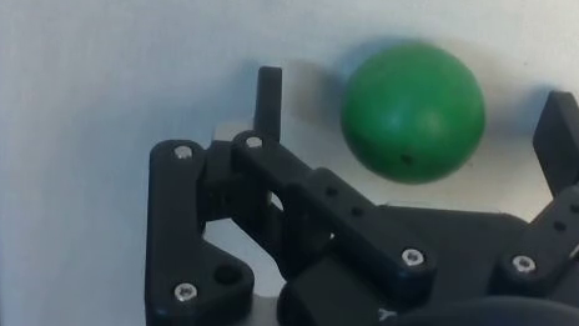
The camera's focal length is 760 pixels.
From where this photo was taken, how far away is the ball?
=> Along the camera's viewing axis, the ball is 214 mm out.
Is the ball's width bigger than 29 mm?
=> yes
